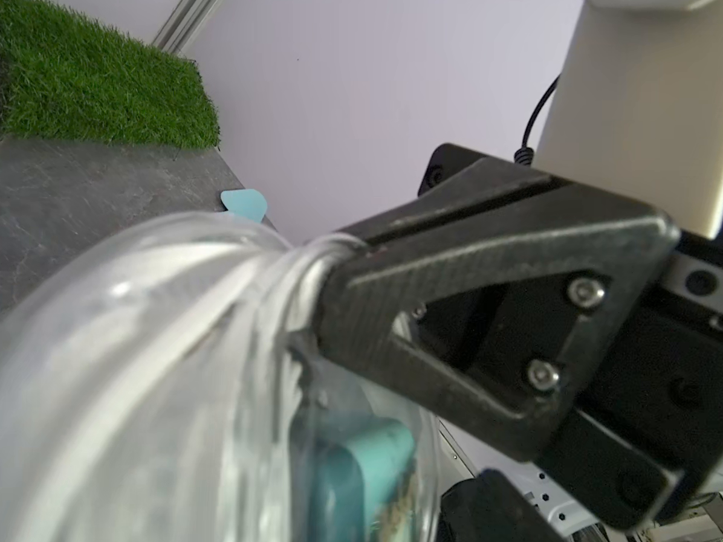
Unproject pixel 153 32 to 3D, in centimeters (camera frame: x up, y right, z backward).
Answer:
(38.8, -36.3, -66.6)

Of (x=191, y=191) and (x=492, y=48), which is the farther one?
(x=492, y=48)

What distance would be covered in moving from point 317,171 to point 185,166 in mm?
226

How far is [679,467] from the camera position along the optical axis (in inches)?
3.38

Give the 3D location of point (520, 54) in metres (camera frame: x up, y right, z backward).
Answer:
(0.296, 0.226, -0.621)

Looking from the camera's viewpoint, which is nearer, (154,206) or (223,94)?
(154,206)

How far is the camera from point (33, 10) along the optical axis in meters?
0.404

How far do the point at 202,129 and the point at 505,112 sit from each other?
464 mm

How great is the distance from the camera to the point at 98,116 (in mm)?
418

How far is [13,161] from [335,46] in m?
0.488

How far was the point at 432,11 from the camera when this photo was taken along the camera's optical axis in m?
0.625

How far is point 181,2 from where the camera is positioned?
658 mm

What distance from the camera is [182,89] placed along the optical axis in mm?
603

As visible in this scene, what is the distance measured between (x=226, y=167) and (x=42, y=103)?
1.084ft

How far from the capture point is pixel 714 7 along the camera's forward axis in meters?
0.086

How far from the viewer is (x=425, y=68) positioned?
0.645 metres

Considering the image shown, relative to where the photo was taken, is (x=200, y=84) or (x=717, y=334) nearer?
(x=717, y=334)
